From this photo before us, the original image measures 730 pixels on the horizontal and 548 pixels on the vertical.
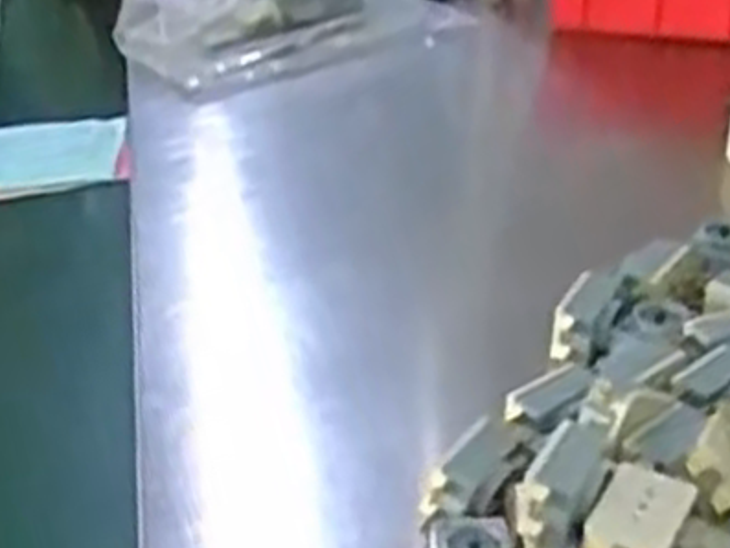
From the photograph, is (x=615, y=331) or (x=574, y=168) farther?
(x=574, y=168)

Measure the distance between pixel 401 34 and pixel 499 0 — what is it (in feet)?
0.415

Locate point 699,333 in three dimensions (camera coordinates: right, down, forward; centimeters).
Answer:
(14.1, 2.6, 59.1)

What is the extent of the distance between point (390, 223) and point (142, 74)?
238mm

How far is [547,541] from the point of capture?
1.502 feet

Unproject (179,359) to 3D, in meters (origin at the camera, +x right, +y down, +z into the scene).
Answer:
(-0.086, 0.040, 0.634)

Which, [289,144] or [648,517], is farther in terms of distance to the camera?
[289,144]

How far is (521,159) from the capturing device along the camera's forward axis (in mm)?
1065

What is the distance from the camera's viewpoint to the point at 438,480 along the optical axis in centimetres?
49.7

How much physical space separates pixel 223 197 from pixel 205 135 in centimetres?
12.1

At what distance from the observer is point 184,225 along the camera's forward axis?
2.426 feet

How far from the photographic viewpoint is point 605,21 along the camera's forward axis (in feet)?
3.153

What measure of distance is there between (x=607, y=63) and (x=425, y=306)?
0.252m

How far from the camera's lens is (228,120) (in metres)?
0.888

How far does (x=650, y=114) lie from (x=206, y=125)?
1.026 feet

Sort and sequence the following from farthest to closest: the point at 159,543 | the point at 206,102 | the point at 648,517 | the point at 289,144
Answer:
the point at 289,144, the point at 206,102, the point at 159,543, the point at 648,517

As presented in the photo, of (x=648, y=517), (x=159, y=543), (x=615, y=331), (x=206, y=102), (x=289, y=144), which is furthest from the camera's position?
(x=289, y=144)

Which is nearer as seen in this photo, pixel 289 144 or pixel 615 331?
pixel 615 331

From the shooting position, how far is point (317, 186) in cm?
102.1

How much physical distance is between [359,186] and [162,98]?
189mm

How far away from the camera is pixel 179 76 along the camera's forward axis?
92.7 centimetres

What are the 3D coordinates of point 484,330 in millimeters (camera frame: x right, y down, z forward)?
(97, 46, 1125)

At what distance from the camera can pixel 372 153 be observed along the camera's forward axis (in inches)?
40.61
